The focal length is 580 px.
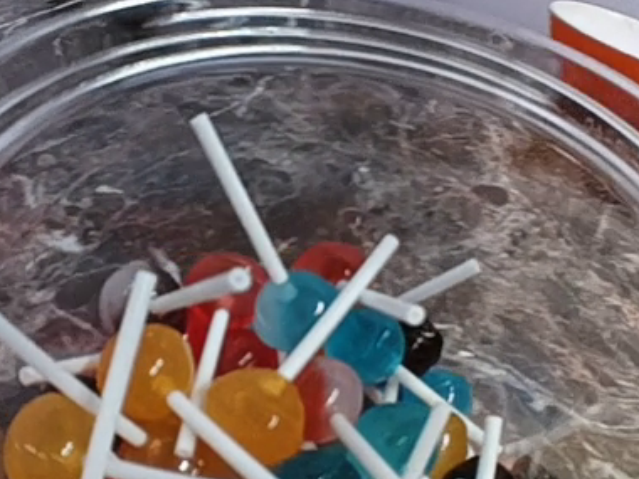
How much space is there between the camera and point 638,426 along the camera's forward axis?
15.0cm

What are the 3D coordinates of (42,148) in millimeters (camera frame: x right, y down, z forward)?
(-113, -37, 216)

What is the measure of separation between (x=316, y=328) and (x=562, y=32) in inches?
11.08

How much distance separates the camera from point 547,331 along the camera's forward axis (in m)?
0.179

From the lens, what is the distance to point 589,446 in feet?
0.471

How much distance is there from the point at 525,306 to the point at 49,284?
0.153 m

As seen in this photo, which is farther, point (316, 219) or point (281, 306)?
point (316, 219)

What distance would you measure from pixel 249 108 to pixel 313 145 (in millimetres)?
42

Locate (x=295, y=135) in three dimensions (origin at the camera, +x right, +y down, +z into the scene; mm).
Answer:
(-11, -46, 253)

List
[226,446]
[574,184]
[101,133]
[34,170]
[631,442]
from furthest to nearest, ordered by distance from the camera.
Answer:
[574,184] > [101,133] > [34,170] > [631,442] > [226,446]

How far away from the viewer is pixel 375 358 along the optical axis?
0.097m

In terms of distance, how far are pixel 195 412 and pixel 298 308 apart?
26mm

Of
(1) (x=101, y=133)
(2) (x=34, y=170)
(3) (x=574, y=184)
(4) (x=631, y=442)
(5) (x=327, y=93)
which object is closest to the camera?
(4) (x=631, y=442)

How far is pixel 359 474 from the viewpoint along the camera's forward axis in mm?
82

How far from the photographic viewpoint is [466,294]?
18.7cm

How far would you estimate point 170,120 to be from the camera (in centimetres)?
24.8

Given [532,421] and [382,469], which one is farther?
[532,421]

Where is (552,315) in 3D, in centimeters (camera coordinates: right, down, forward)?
(7.9, 2.6, 18.4)

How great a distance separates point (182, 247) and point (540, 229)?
14.0 centimetres

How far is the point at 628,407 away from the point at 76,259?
0.581ft

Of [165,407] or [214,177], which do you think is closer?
[165,407]

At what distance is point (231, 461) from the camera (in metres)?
0.078

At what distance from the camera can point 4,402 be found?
125 millimetres
